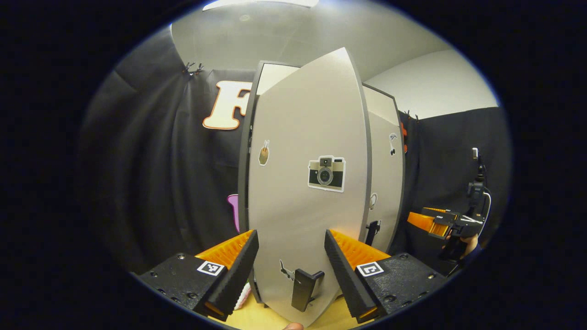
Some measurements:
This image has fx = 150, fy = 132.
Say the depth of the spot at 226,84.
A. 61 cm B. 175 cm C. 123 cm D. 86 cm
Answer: A.
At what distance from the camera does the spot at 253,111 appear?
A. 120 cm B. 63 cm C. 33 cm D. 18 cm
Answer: C.
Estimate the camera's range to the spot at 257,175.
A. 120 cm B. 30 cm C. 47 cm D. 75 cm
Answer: B.
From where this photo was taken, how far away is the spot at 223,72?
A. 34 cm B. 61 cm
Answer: B.
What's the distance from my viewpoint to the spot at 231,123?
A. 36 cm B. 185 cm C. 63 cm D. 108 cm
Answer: C.
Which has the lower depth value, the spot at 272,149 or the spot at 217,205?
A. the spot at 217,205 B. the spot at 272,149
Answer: B.
